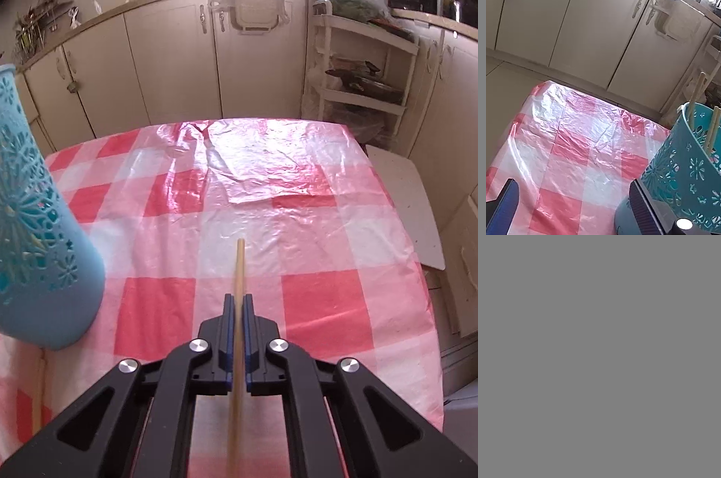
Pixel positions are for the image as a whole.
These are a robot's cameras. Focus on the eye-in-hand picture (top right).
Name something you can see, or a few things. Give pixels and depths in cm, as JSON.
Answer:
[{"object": "turquoise cut-out holder", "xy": [705, 176], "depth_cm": 13.0}]

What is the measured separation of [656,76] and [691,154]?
106.9 centimetres

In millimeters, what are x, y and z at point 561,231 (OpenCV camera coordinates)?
(-42, 123, 196)

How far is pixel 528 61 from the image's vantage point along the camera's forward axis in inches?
45.87

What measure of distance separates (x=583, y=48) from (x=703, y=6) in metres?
0.711

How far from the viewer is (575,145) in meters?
0.305

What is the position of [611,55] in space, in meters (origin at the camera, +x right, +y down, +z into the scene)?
(0.048, -0.340, 1.111)

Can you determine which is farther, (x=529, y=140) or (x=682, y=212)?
(x=529, y=140)

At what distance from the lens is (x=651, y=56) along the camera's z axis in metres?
1.087

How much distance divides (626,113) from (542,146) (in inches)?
8.32

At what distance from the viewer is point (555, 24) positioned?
40.28 inches

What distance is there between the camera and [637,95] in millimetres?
1243

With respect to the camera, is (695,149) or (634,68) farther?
(634,68)

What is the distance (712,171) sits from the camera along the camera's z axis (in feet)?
0.411

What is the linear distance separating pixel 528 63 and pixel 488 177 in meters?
1.102

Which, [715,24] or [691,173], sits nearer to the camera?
[691,173]

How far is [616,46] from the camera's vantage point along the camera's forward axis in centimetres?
107.8

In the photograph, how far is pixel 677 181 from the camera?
153 mm
